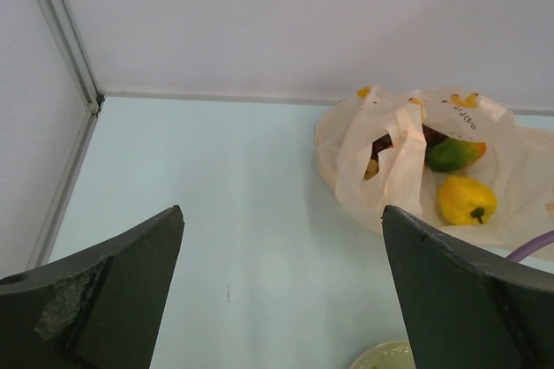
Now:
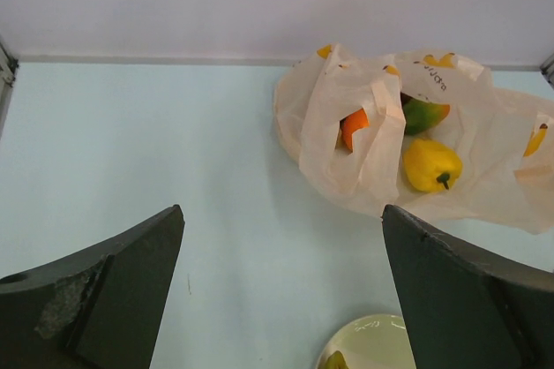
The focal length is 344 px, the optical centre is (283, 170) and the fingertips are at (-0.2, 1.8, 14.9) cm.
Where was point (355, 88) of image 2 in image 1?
[382, 116]
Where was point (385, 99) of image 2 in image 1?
[407, 123]
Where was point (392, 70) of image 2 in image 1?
[415, 101]
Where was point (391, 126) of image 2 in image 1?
[413, 146]
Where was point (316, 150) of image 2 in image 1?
[348, 173]
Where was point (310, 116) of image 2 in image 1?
[345, 144]
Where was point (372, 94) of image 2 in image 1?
[396, 119]
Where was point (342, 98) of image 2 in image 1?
[371, 125]
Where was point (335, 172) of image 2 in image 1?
[364, 189]
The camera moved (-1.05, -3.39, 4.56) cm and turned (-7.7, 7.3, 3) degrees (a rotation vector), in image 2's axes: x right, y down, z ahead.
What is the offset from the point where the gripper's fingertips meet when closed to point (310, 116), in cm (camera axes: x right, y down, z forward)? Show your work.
Same point in image 1: (345, 144)
Lens distortion: small
With the camera's turn undone = (345, 144) rotated by (7.7, -7.3, -3) degrees = (299, 95)
Disparity in y = 95 − 116 = -21 px
Pixels from centre = 95 − 170 = -75 px
Depth = (focal length × move down − pixels from centre × move ahead) / disparity = (344 × (-3.39) − (-75) × 4.56) / (-21) = (-1166.16 − (-342)) / (-21) = -824.16 / (-21) = 39.2 cm
Right of the camera = (x − centre x) × depth / focal length = (310 − 283) × 39.2 / 344 = 3.1 cm
Down from the camera = (y − centre y) × depth / focal length = (116 − 170) × 39.2 / 344 = -6.2 cm
Offset = (right, down, depth) − fingertips = (3.1, -6.2, 39.2) − (-0.2, 1.8, 14.9) = (3.3, -8.0, 24.3) cm
Between the fingers? no
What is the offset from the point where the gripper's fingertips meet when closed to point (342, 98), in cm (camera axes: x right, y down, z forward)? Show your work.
Same point in image 1: (371, 125)
Lens distortion: small
With the camera's turn undone = (371, 125) rotated by (7.7, -7.3, -3) degrees = (324, 75)
Disparity in y = 75 − 98 = -23 px
Pixels from centre = 75 − 170 = -95 px
Depth = (focal length × move down − pixels from centre × move ahead) / disparity = (344 × (-3.39) − (-95) × 4.56) / (-23) = (-1166.16 − (-433.2)) / (-23) = -732.96 / (-23) = 31.9 cm
Right of the camera = (x − centre x) × depth / focal length = (342 − 283) × 31.9 / 344 = 5.5 cm
Down from the camera = (y − centre y) × depth / focal length = (98 − 170) × 31.9 / 344 = -6.7 cm
Offset = (right, down, depth) − fingertips = (5.5, -6.7, 31.9) − (-0.2, 1.8, 14.9) = (5.7, -8.5, 17.0) cm
Between the fingers? no
